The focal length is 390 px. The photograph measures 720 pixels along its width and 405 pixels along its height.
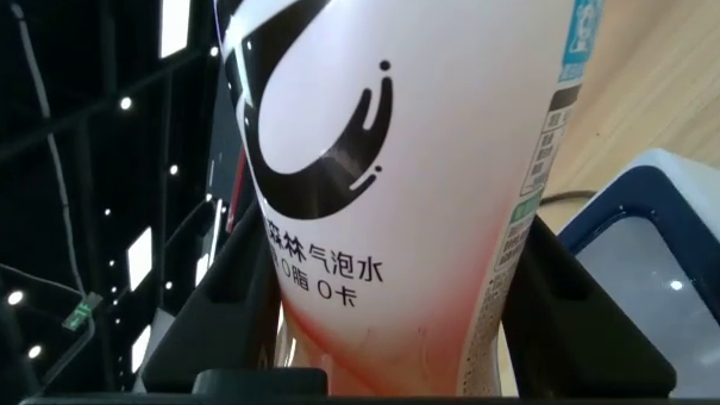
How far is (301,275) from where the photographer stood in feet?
0.245

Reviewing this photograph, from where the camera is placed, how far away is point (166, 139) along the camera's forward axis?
147.84 inches

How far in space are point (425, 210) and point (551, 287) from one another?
44mm

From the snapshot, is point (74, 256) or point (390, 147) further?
point (74, 256)

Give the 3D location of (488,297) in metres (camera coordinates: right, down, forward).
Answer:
(0.025, 0.019, 0.076)

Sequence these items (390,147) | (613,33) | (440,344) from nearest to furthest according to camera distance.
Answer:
(390,147) < (440,344) < (613,33)

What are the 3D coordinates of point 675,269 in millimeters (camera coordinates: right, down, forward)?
(92, 20, 113)

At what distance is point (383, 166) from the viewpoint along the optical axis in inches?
2.29

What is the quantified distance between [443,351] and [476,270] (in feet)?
0.067

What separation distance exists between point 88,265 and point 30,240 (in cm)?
59.8

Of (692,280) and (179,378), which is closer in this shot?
(179,378)

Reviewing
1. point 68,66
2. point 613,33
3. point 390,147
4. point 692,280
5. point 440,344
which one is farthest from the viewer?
point 68,66

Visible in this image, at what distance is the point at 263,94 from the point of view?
60 mm

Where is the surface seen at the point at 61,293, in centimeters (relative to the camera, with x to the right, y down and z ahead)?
(-252.9, 77.3, 324.6)

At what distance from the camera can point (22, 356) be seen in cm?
311.0

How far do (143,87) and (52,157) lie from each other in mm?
926

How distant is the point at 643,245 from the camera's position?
125 millimetres

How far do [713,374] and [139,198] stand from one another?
4239 millimetres

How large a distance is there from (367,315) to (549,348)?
0.036 m

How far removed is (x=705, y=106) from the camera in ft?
0.672

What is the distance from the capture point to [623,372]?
0.065 metres

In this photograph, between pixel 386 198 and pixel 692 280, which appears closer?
pixel 386 198

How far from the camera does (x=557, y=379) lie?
72 millimetres
